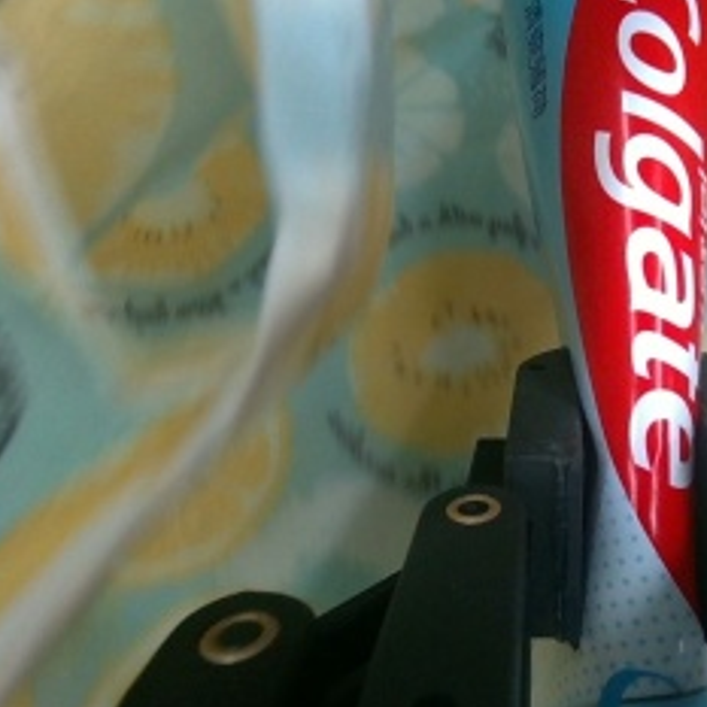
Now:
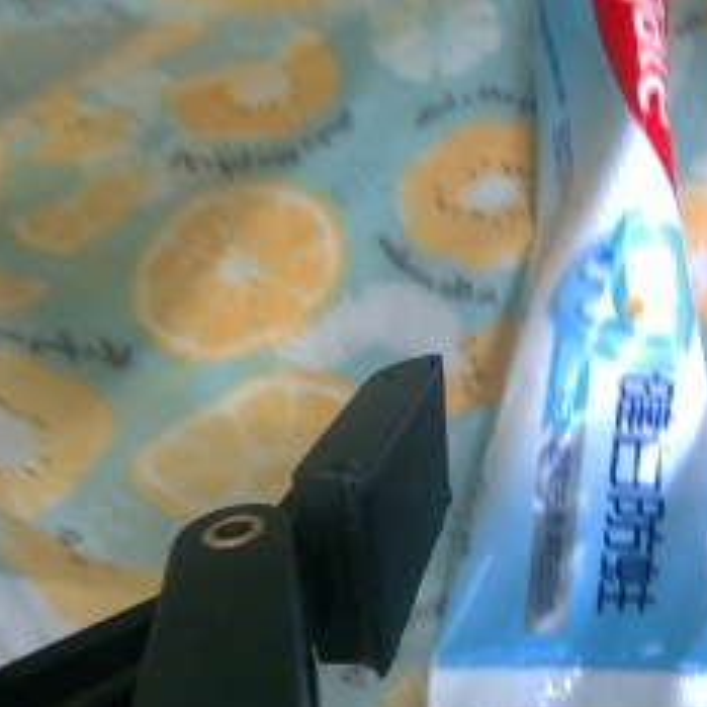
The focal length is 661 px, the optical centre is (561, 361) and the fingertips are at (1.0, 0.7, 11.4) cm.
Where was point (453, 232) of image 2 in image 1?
[414, 402]
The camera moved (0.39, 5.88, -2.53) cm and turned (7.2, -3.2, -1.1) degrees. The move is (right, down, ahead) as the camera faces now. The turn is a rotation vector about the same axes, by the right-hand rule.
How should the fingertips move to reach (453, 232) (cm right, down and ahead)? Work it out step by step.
Match in image 1: (414, 402)
Lens distortion: small
Corrected for the turn = (414, 402) rotated by (-7.2, 3.2, 1.1) degrees = (449, 483)
Shift in y = 483 − 232 = 251 px
Pixels from centre = 483 − 361 = 122 px
Depth = (focal length × move down − pixels from centre × move ahead) / shift = (661 × 5.88 − 122 × (-2.53)) / 251 = (3886.68 − (-308.66)) / 251 = 4195.34 / 251 = 16.7 cm
Right of the camera = (x − centre x) × depth / focal length = (453 − 561) × 16.7 / 661 = -2.7 cm
Down from the camera = (y − centre y) × depth / focal length = (232 − 361) × 16.7 / 661 = -3.3 cm
From the fingertips = (right, down, depth) − fingertips = (-2.7, -3.3, 16.7) − (1.0, 0.7, 11.4) = (-3.7, -4.0, 5.3) cm
Would closing now pinch that exact spot? no
